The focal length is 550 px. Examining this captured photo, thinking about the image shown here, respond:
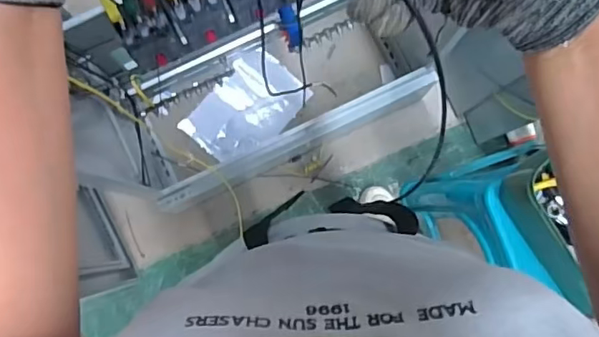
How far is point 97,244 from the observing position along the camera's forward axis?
129.0 cm

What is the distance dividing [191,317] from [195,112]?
1181 millimetres

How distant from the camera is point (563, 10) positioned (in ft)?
0.899

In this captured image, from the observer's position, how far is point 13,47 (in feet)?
0.837

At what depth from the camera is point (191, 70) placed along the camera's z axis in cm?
114.4

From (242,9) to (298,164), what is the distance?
0.613m

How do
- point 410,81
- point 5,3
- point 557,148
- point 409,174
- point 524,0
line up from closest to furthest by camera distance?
point 5,3, point 524,0, point 557,148, point 410,81, point 409,174

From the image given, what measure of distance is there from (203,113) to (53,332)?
1124 mm

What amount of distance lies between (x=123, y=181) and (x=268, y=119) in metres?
0.437

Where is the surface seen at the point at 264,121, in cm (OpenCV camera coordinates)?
(-9.2, -12.2, 144.2)

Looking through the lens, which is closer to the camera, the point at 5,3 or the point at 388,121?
the point at 5,3

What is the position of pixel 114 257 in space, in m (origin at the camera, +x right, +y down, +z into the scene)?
(-0.440, 0.213, 1.312)

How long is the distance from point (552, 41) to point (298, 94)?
115.2 cm

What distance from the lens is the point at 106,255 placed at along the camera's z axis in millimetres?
1299

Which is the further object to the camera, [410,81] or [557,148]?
[410,81]

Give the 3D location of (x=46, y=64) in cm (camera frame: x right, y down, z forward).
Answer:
(-12.7, -5.2, 27.4)

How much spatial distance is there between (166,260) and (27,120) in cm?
113.7

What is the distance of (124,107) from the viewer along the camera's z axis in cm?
111.5

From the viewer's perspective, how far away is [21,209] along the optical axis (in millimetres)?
283

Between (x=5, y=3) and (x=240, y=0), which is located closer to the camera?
(x=5, y=3)

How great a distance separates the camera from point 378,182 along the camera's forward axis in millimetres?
1383

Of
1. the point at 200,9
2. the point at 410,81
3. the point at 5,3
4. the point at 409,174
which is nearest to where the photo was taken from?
the point at 5,3

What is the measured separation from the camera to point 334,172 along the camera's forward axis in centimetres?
139.8
